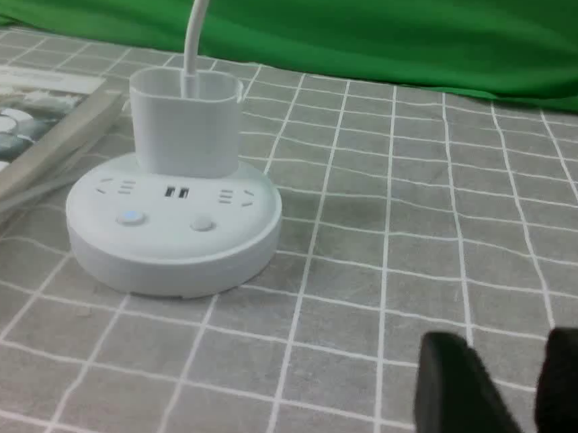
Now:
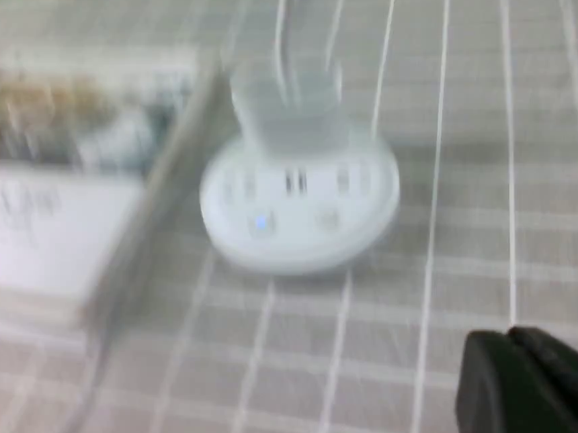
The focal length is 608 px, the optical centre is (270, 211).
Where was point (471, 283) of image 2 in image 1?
[339, 316]
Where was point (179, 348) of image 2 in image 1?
out of view
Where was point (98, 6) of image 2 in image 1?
[7, 41]
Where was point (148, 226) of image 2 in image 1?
[0, 214]
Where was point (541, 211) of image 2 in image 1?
[413, 265]
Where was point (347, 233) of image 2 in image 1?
[221, 243]
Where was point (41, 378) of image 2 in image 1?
out of view
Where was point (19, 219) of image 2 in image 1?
out of view
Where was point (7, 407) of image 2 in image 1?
out of view
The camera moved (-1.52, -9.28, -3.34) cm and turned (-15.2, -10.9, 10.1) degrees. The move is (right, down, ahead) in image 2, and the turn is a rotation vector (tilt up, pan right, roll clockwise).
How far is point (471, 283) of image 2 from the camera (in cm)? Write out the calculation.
In image 1: (339, 316)
Lens distortion: small
Without the rotation = (339, 316) rotated by (15.2, 10.9, -10.1) degrees = (463, 130)
Shift in y = 130 − 283 = -153 px
Pixels from centre = 130 − 211 = -81 px
Depth = (focal length × move down − pixels from centre × move ahead) ÷ shift = (608 × (-9.28) − (-81) × (-3.34)) ÷ (-153) = (-5642.24 − 270.54) ÷ (-153) = -5912.78 ÷ (-153) = 38.6 cm
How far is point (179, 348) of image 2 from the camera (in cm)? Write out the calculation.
In image 1: out of view, so can't triangulate
Estimated depth ≈ 39.3 cm
